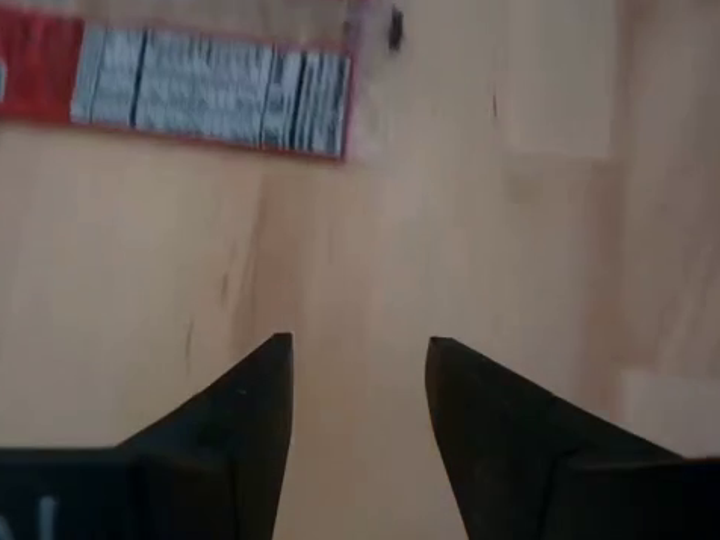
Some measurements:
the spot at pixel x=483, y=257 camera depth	19 centimeters.
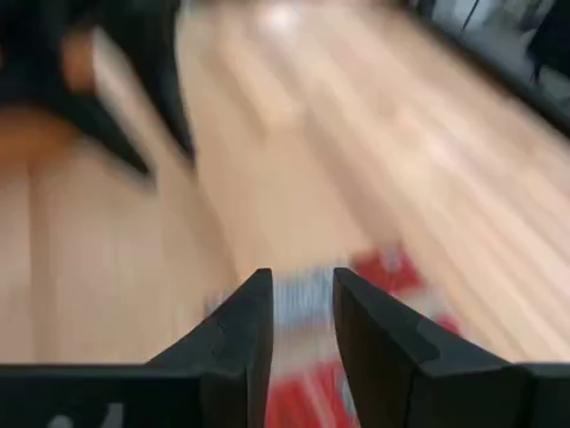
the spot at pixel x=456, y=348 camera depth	6 centimeters.
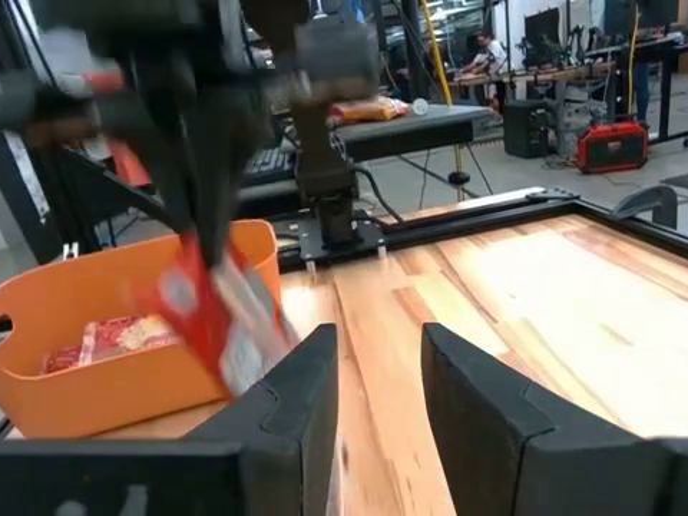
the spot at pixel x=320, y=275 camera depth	65 centimeters.
